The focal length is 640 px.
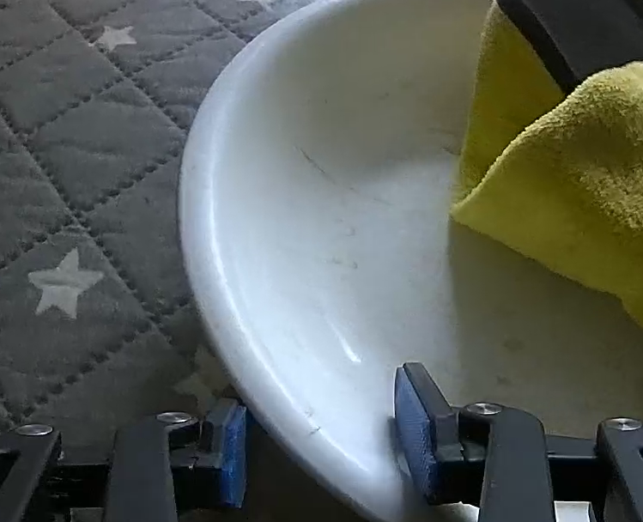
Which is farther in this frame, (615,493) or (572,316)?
(572,316)

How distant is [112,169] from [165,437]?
0.503ft

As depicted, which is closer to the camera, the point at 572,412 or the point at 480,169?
the point at 572,412

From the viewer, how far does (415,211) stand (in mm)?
213

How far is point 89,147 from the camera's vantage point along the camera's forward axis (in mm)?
233

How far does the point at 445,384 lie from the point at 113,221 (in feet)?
0.402

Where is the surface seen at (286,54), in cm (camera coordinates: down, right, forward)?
(-6.9, -1.2, 20.7)

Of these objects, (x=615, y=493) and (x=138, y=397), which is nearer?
(x=615, y=493)

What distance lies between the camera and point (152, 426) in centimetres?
9.8

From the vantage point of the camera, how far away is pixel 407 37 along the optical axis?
23.2 cm

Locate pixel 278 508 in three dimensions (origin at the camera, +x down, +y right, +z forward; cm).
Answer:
(6.6, -1.1, 16.1)

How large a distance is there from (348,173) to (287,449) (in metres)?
0.117

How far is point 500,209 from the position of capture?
18.8 cm

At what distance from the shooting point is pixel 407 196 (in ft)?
0.709

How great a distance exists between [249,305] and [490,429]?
2.56 inches

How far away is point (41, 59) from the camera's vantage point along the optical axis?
26.4 centimetres

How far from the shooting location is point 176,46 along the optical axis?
0.891ft
